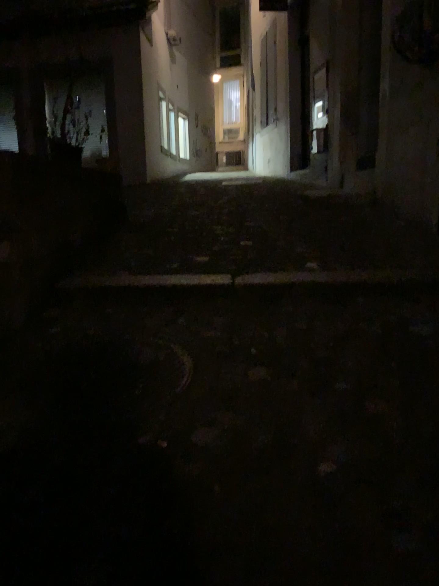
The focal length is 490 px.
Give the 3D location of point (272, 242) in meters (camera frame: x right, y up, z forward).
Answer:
(0.43, 0.35, 3.87)

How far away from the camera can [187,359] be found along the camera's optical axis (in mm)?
2166

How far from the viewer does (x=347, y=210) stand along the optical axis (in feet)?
15.7

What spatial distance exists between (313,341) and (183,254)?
1505 mm

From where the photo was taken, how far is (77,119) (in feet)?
14.4

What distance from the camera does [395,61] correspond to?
4266 millimetres

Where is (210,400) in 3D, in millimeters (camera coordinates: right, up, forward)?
(-32, -439, 1874)

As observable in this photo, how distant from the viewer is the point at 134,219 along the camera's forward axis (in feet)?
15.0

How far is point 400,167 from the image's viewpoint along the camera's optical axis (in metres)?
4.38

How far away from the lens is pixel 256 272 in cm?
313

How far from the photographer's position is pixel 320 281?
118 inches

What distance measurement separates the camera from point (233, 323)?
2.50 meters

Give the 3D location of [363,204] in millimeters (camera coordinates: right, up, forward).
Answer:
(1472, 840, 4934)

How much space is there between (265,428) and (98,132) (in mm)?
3569
